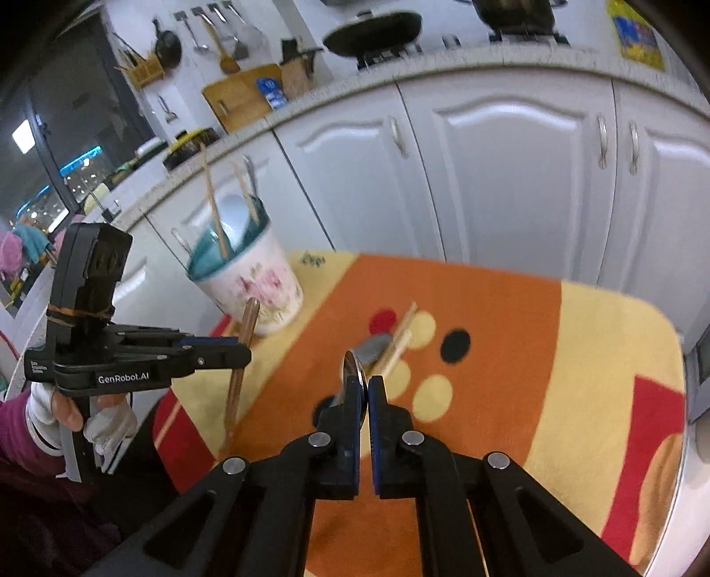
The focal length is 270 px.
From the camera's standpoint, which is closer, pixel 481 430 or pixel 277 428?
pixel 481 430

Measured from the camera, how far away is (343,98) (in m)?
0.50

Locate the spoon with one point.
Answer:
[354,366]

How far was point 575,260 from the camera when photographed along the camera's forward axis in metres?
0.49

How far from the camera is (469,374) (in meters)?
0.21

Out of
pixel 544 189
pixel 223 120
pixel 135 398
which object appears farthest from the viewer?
pixel 223 120

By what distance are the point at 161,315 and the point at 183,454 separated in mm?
489

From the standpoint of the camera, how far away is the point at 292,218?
0.86 meters

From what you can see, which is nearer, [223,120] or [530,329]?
[530,329]

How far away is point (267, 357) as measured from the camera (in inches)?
12.05

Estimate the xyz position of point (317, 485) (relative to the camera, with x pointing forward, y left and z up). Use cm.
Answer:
(6.4, 1.1, -4.6)

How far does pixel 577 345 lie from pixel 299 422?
25.7cm

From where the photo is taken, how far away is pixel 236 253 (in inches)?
9.86

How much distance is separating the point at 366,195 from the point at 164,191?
553 millimetres

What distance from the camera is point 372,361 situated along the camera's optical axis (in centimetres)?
24.6

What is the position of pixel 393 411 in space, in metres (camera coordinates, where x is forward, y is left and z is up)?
(0.093, -0.013, -0.034)

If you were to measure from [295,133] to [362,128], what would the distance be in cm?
23.5

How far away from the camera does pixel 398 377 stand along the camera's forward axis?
0.757 ft
